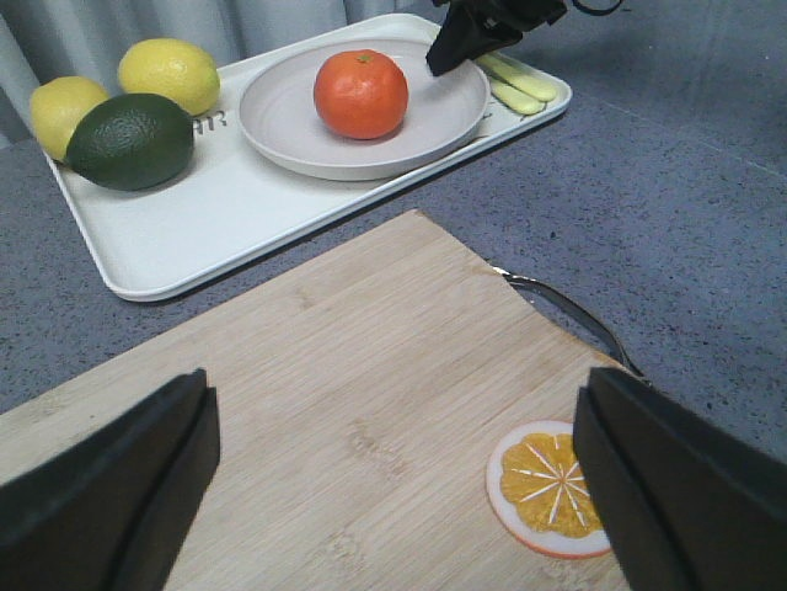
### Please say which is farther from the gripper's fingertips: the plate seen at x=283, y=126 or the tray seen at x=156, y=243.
plate

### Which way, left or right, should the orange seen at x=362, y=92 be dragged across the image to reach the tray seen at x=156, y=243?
left

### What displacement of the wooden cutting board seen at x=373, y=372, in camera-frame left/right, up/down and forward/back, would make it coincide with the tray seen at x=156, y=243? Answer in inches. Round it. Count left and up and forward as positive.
[6, 3, 4]

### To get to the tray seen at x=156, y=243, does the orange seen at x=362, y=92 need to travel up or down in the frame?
down

